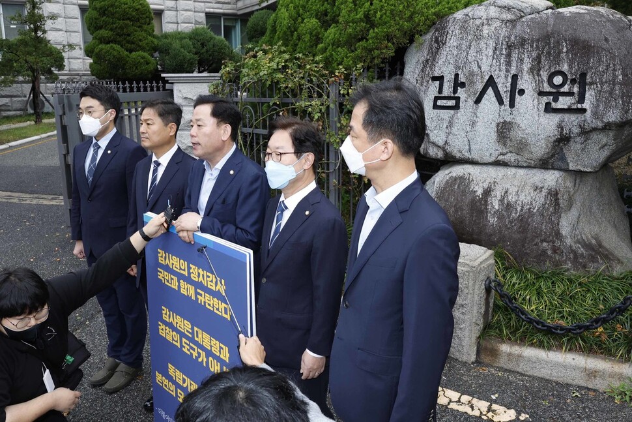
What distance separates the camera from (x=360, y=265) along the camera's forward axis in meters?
2.03

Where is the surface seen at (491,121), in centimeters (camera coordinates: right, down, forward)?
(147, -75, 450)

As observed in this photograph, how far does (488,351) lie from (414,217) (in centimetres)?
236

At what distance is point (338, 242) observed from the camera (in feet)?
8.34

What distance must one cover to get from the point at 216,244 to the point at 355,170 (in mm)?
706

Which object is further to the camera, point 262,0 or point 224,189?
point 262,0

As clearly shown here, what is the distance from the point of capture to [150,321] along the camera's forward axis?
3.03 meters

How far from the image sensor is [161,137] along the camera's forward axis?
3.46 m

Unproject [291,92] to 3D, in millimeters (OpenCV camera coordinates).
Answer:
(-244, -1176, 5359)

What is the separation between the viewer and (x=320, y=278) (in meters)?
2.50

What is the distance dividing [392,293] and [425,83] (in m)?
3.28

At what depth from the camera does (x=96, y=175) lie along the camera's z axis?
148 inches

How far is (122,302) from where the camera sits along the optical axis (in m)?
3.65

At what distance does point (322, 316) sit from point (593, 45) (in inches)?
123

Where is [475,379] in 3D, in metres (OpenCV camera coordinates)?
(1.10, 1.16, 3.70)

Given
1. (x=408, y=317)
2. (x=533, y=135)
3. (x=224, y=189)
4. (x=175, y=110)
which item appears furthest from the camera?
(x=533, y=135)

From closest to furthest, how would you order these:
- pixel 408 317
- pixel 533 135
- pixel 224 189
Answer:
pixel 408 317 → pixel 224 189 → pixel 533 135

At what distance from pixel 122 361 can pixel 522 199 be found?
3.33 m

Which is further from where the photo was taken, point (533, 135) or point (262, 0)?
point (262, 0)

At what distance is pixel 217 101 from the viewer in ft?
10.3

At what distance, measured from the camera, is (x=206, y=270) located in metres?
2.51

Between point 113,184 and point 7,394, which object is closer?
point 7,394

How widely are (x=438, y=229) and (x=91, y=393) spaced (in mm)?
2838
